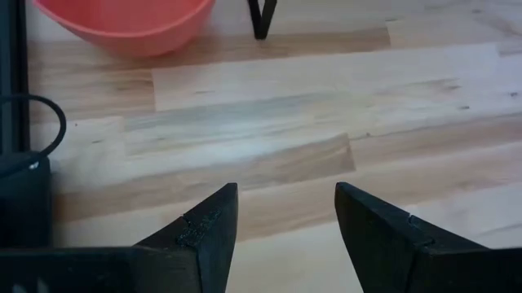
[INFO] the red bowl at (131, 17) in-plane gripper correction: Left by 14.3 cm, up by 9.1 cm
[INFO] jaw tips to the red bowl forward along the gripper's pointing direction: 19.4 cm
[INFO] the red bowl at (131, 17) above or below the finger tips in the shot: Above
